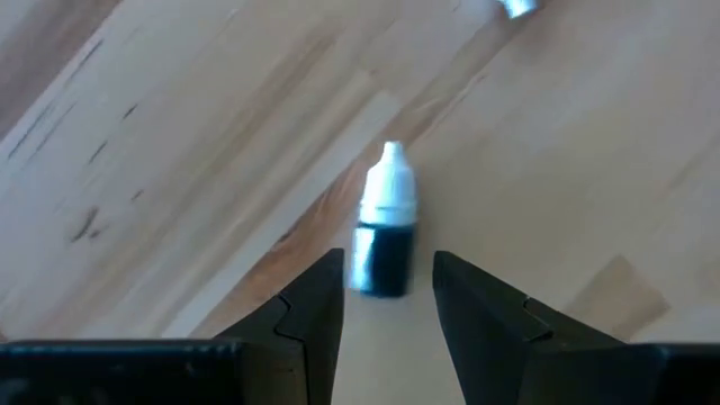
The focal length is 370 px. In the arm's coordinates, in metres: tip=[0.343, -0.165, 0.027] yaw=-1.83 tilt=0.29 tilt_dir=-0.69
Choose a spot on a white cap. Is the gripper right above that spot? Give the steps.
White cap: pixel (389, 189)
Going straight down, the gripper lands at: (392, 264)
Error right in the picture ≈ -0.001 m
Error up in the picture ≈ 0.024 m
Picture right, in the arm's axes = (cos(yaw), sin(yaw)) = (cos(-1.83), sin(-1.83)) = (-0.256, -0.967)
Picture up, in the arm's axes = (-sin(yaw), cos(yaw)) = (0.967, -0.256)
Move = error right · picture right + error up · picture up = -0.001 · (-0.256, -0.967) + 0.024 · (0.967, -0.256) = (0.023, -0.005) m
Goal = tip + move = (0.343, -0.165) + (0.023, -0.005) = (0.366, -0.170) m
Distance to move = √(0.023² + (-0.005)²) = 0.024 m
Lined up (within 0.02 m)? 0.024 ≥ 0.02, so no
